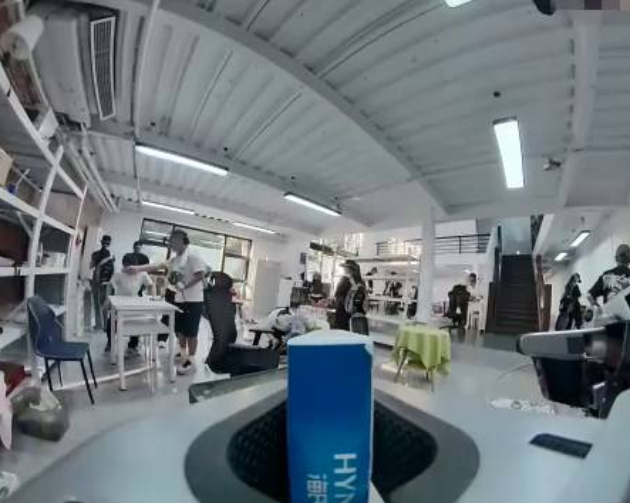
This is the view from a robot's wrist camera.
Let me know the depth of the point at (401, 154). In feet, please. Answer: ~8.0 ft
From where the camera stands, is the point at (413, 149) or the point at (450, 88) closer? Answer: the point at (450, 88)
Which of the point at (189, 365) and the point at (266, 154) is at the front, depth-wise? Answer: the point at (189, 365)
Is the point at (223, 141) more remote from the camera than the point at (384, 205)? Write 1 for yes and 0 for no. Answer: 0
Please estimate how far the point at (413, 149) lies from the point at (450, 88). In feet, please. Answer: ~3.1 ft
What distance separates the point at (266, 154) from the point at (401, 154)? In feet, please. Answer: ~5.9 ft
